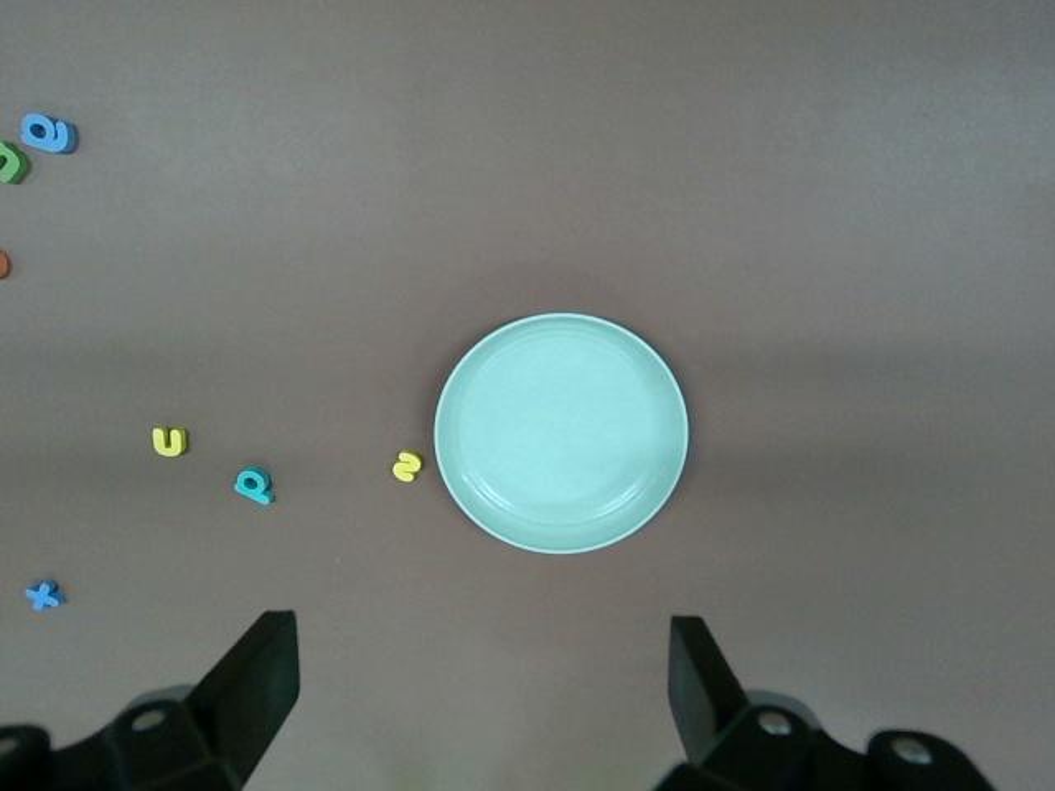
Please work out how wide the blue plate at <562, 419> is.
19.8 cm

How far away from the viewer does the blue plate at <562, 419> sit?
51.7 cm

